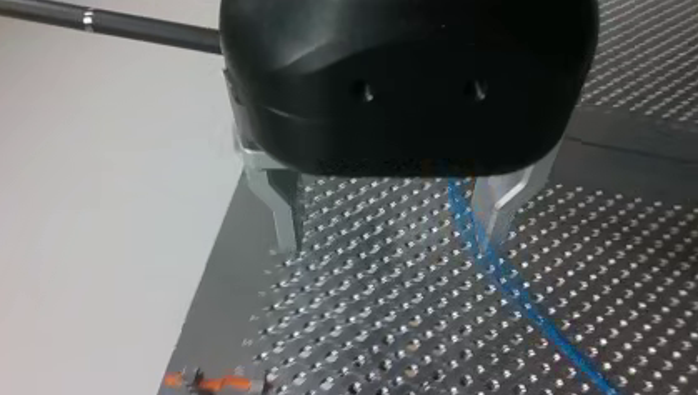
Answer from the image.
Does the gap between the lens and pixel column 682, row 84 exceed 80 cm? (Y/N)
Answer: N
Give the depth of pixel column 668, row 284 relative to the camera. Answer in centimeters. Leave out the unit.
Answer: 44.2
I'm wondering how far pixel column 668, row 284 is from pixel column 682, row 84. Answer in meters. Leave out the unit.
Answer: 0.310
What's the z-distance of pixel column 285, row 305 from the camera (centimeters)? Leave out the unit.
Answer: 39.0
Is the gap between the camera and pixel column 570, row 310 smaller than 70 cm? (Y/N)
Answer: Y
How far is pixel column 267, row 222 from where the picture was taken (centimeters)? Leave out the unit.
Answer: 43.7
